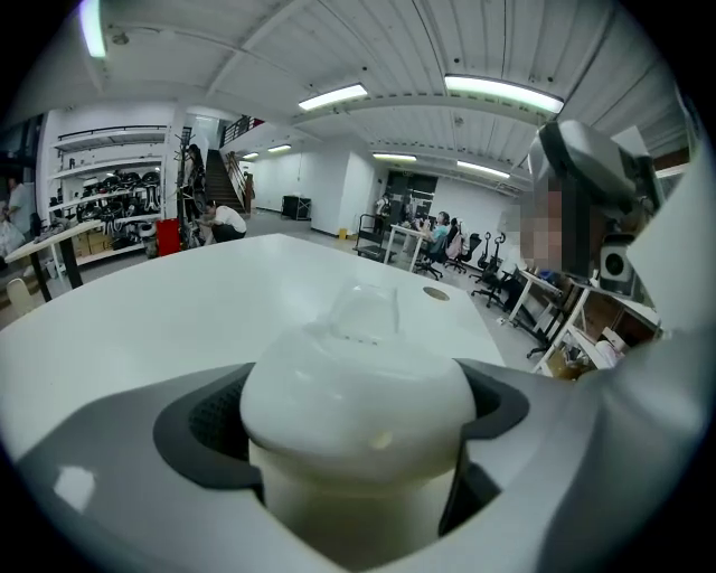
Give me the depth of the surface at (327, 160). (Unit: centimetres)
Its depth is about 417.2 cm.

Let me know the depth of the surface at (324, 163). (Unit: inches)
Somewhere near 166.4 in.

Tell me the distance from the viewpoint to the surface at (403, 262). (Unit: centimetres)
The surface at (403, 262) sits about 367.3 cm away.

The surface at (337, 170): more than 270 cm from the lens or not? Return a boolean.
true

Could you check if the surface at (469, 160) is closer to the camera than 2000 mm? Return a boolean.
false

